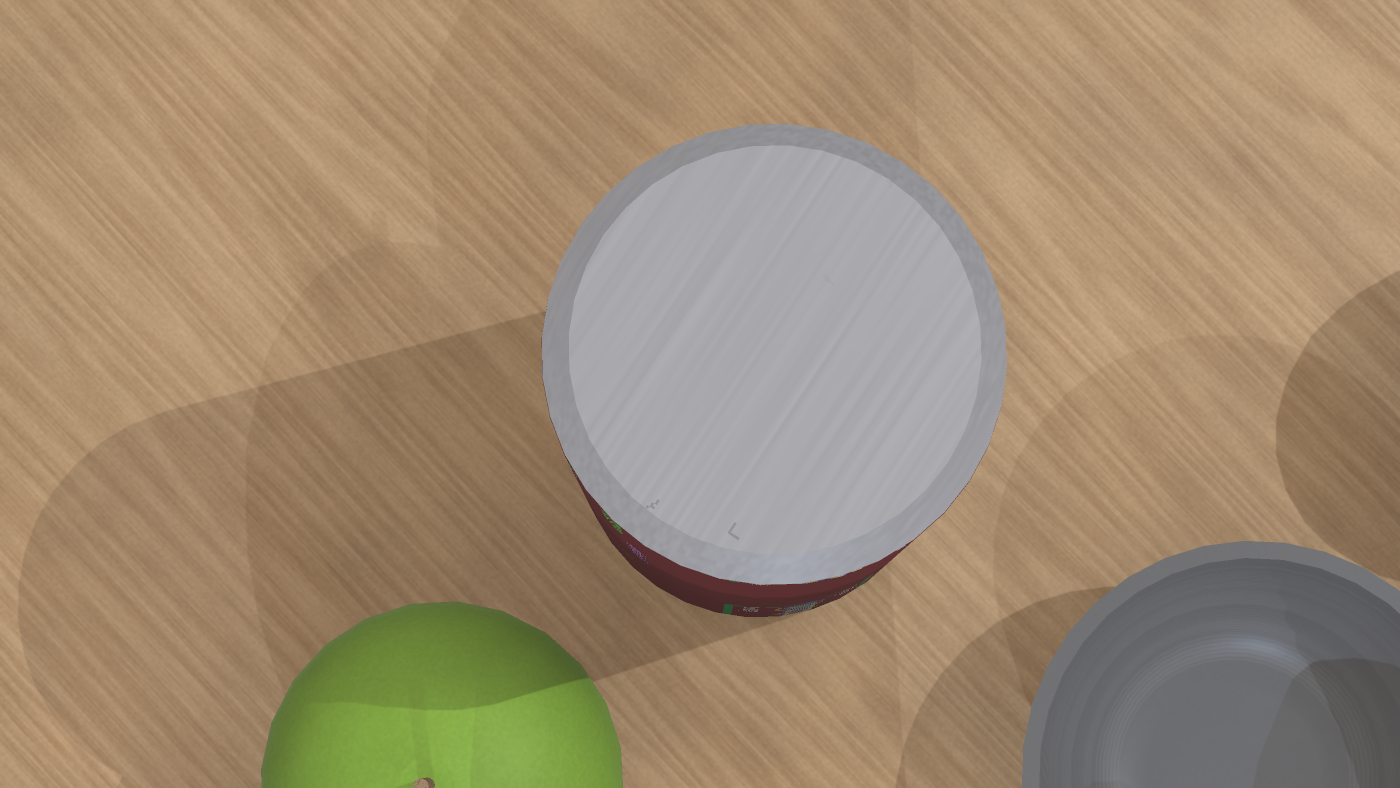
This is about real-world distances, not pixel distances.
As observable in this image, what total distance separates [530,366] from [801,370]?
131 millimetres

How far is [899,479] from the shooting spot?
38.4 cm

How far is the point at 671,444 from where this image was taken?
1.261ft

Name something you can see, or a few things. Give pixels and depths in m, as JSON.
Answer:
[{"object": "can", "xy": [772, 365], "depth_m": 0.386}]

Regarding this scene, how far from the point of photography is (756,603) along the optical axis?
1.454ft

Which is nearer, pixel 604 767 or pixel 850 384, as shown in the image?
pixel 850 384

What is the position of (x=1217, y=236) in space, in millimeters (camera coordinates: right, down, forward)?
(96, -29, 512)

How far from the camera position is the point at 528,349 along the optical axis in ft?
1.670

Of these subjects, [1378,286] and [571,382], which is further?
[1378,286]

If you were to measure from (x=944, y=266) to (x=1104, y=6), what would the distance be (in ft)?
0.481

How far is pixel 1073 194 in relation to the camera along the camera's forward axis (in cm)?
51.2

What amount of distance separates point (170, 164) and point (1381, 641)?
0.237 meters

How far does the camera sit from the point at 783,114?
51.4 centimetres

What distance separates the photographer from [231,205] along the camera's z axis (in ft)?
1.681

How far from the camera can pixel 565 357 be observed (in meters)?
0.386

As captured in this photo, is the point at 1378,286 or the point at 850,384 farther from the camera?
the point at 1378,286

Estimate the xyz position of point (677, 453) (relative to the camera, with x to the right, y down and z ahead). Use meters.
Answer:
(-0.003, 0.008, 0.384)

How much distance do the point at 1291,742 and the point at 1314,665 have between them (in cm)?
1.5
